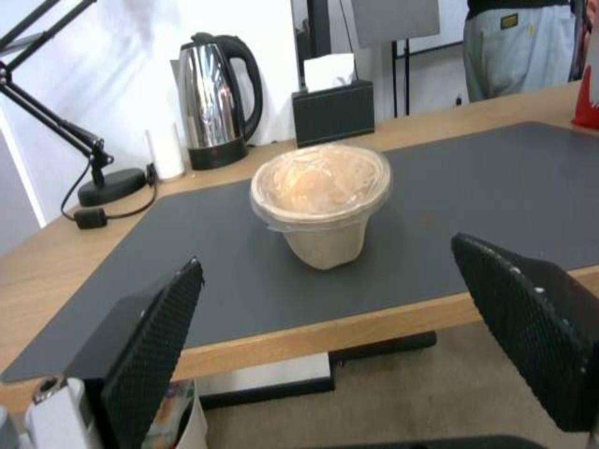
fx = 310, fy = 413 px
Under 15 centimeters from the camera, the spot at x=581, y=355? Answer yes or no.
yes
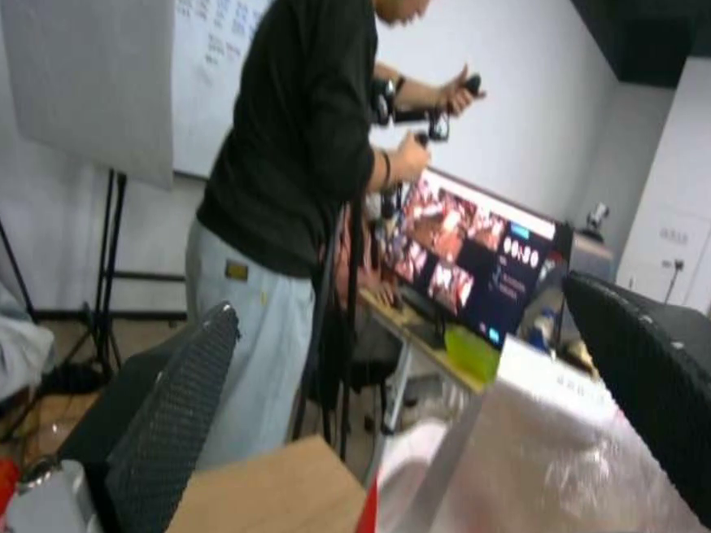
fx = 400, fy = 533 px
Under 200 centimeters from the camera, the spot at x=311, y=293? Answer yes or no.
yes
